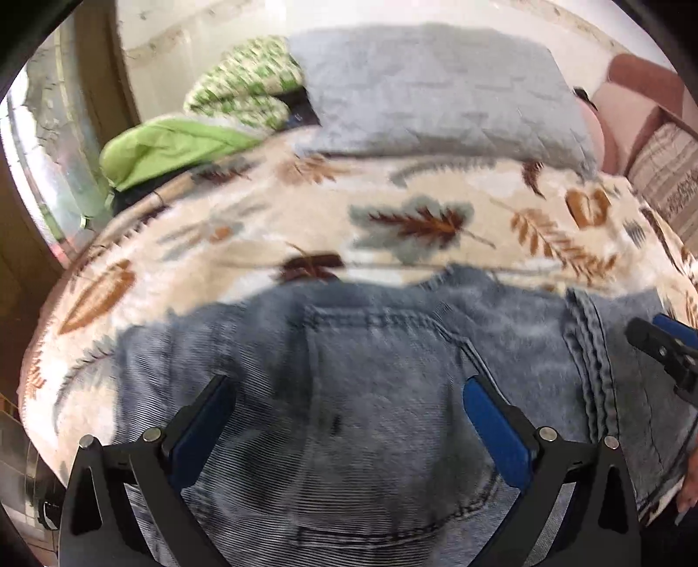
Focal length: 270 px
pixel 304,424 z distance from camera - 10.2 centimetres
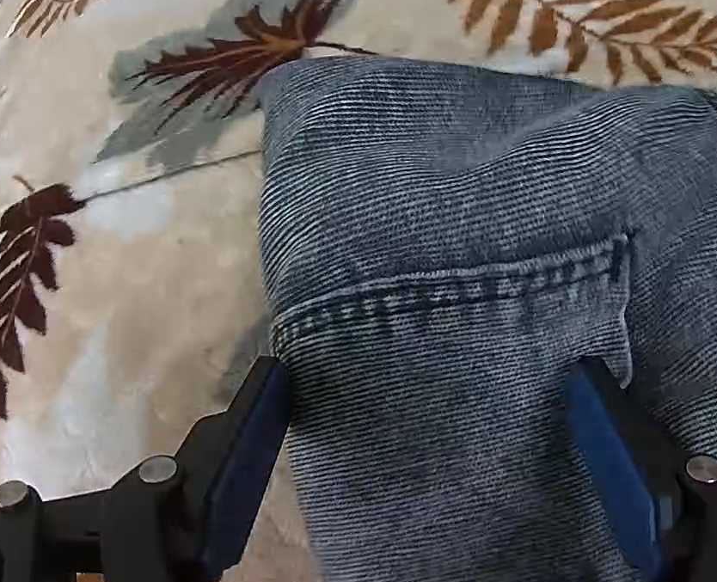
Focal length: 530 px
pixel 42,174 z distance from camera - 23.0 centimetres
